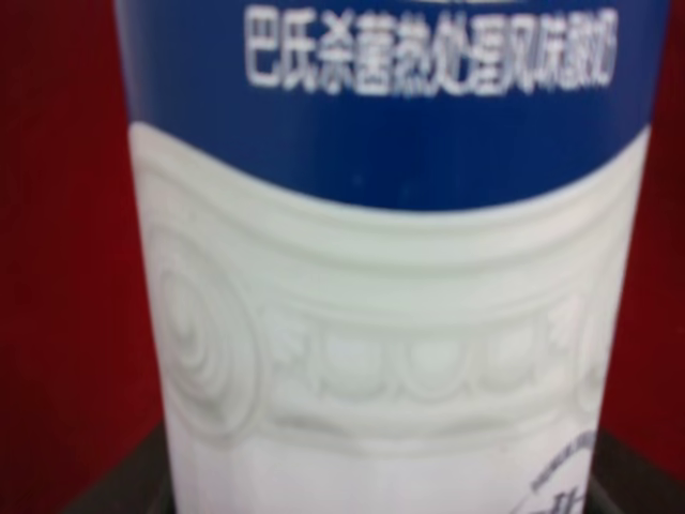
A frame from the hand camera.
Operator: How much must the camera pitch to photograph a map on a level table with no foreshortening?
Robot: 16 deg
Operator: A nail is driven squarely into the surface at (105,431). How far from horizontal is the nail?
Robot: 90 deg
